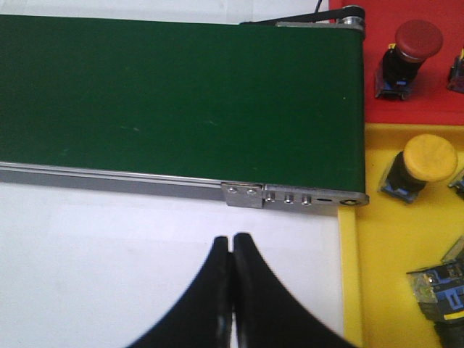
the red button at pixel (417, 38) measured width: 3.7 cm
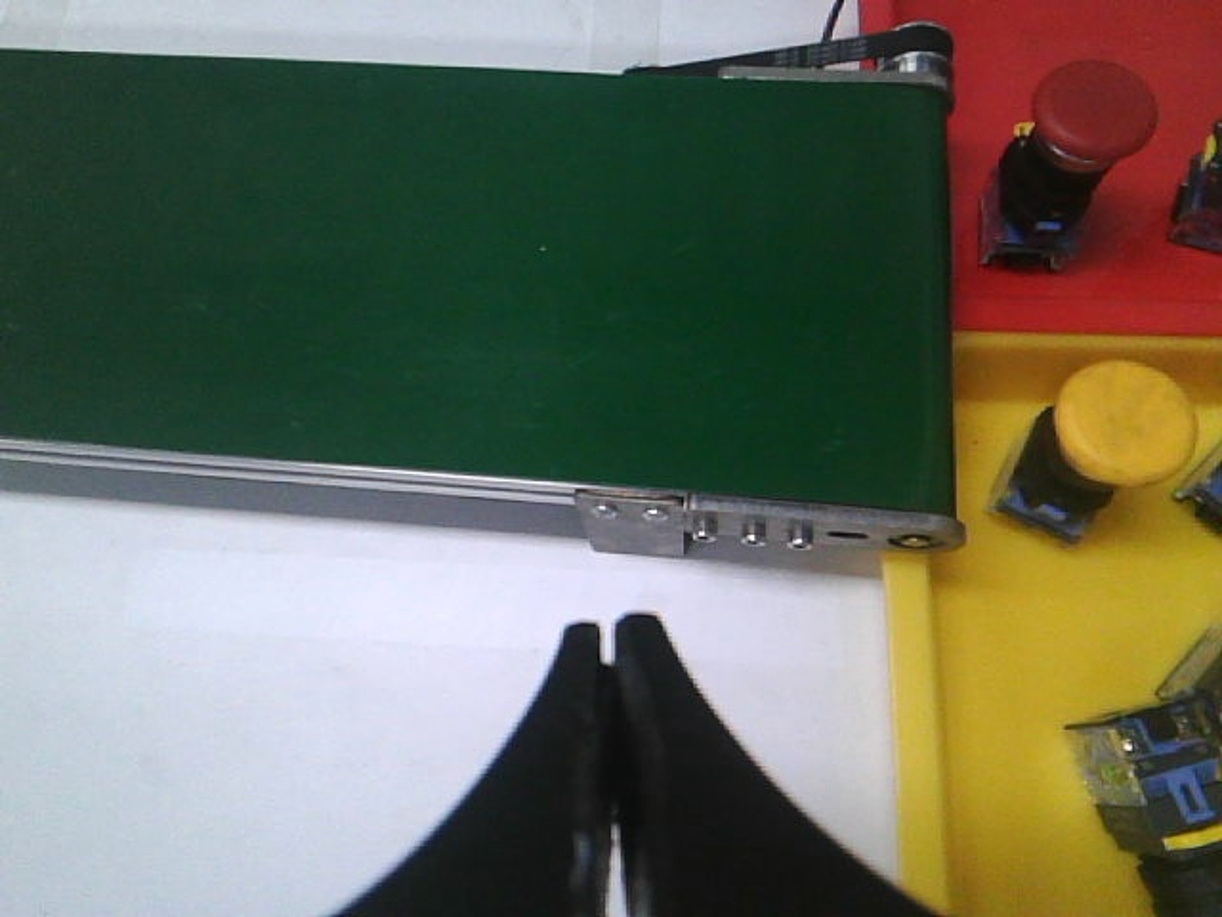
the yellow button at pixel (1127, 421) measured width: 3.8 cm
